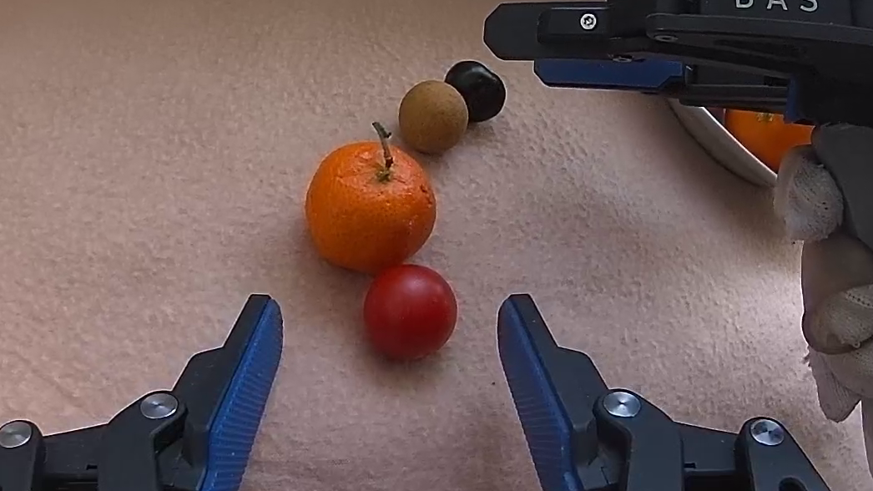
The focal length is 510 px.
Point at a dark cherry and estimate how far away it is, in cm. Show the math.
Location: (476, 91)
Edge pixels: (461, 61), (494, 116)
Span in the image = sqrt((494 - 461)^2 + (116 - 61)^2) = 64 px
True span: about 2.5 cm
Distance = focal length * true span / span in the image = 510 * 2.5 / 64 = 19.9 cm
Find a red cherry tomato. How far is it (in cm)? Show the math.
Location: (410, 312)
Edge pixels: (410, 264), (410, 361)
Span in the image = 361 - 264 = 97 px
True span: about 2.5 cm
Distance = focal length * true span / span in the image = 510 * 2.5 / 97 = 13.1 cm
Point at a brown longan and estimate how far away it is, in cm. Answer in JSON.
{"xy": [432, 118], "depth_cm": 17.5}
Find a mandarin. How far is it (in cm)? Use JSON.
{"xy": [370, 208], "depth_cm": 13.2}
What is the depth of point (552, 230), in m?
0.179
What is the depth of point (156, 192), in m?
0.140
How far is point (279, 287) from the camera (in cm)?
13.4
